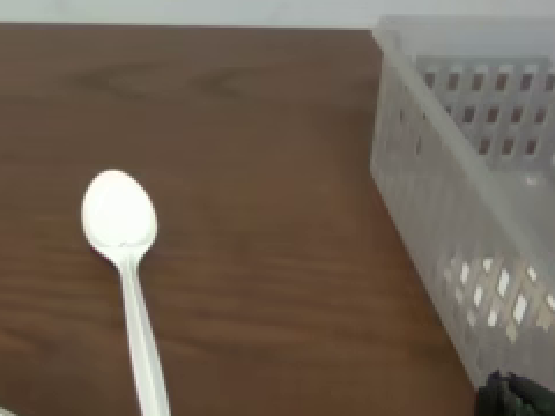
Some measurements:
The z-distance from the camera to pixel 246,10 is 23.8 inches.
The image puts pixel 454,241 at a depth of 13.6 inches.
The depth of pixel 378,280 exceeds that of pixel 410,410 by 2.4 inches.
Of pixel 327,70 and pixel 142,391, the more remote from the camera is pixel 327,70.
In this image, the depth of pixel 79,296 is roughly 13.4 inches.
